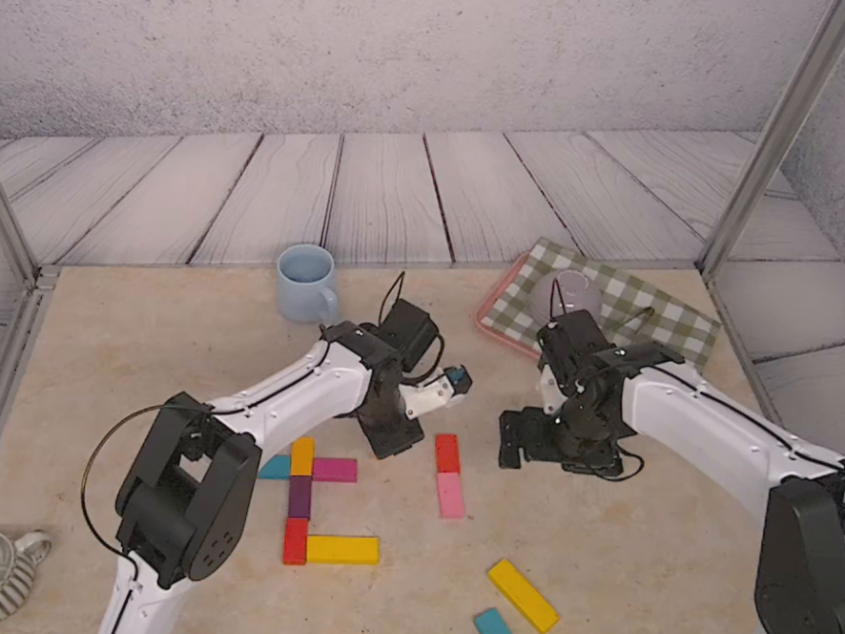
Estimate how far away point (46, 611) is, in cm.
87.4
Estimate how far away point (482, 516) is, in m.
0.945
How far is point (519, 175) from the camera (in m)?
1.146
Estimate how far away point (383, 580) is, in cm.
89.0
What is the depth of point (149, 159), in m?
1.118
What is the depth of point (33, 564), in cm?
87.9
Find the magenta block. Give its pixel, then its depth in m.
(327, 470), 0.984 m
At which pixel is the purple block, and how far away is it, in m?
(299, 486), 0.962 m
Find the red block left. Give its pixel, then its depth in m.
(295, 530), 0.937 m
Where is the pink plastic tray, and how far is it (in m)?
(508, 281), 1.207 m
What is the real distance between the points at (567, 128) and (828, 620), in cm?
77.7
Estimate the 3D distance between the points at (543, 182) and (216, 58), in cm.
54.2
